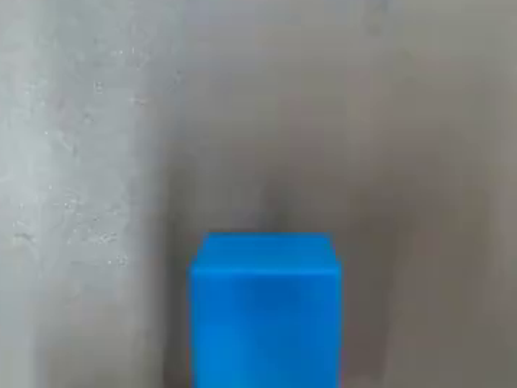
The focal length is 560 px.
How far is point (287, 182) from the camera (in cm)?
16.0
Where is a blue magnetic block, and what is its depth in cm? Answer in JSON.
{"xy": [267, 290], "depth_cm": 12.3}
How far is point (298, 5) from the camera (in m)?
0.152
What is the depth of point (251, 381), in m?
0.126
